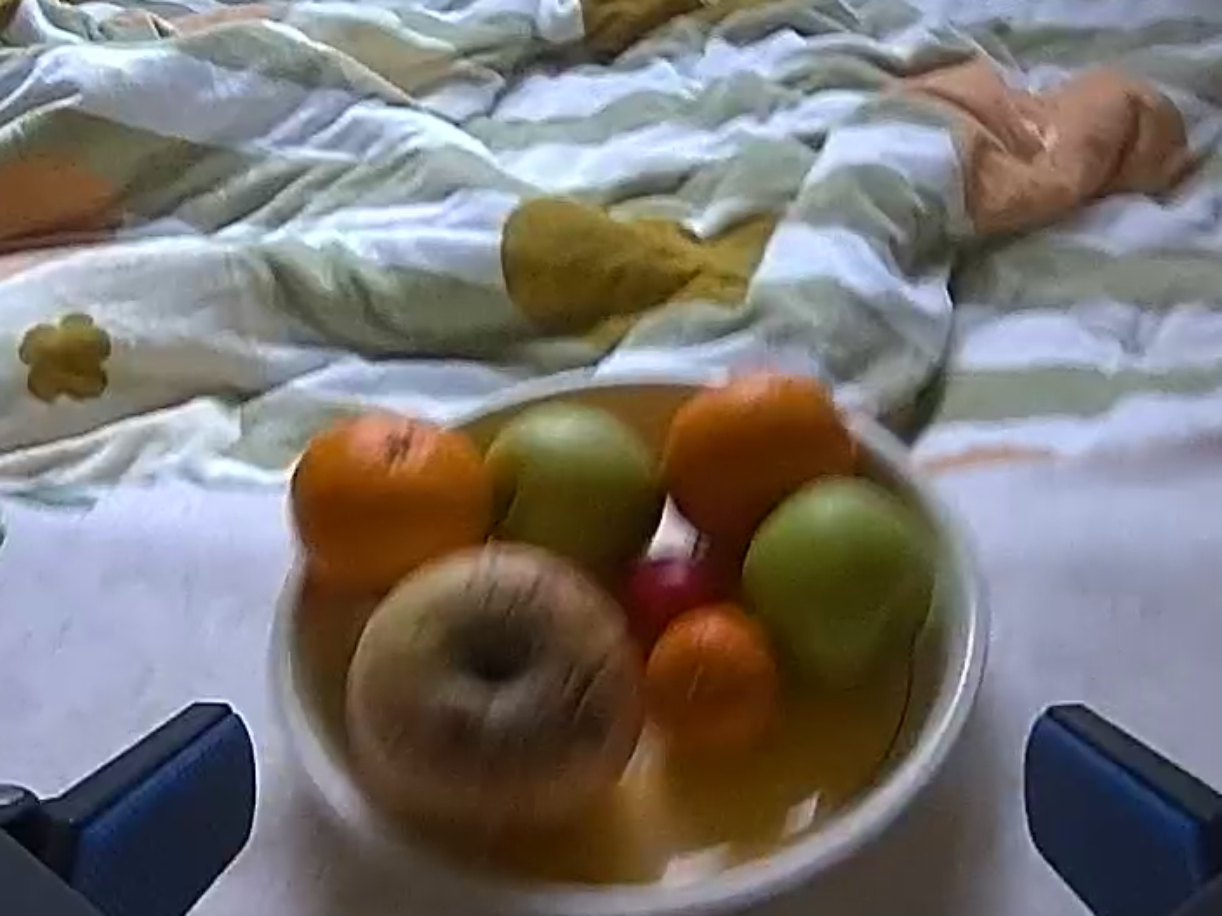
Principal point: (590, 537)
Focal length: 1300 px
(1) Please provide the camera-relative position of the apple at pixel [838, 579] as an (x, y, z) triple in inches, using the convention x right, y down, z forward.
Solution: 2.2, 1.7, 13.3
